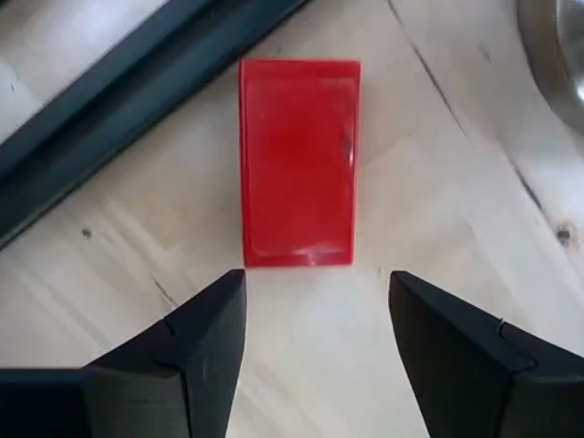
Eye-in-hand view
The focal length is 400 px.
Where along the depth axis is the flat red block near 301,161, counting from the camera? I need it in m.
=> The depth is 0.119 m.
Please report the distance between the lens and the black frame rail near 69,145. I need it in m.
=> Roughly 0.110 m from the viewpoint.
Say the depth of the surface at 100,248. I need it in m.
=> Depth: 0.134 m.
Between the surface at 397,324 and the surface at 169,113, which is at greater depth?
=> The surface at 169,113 is further.
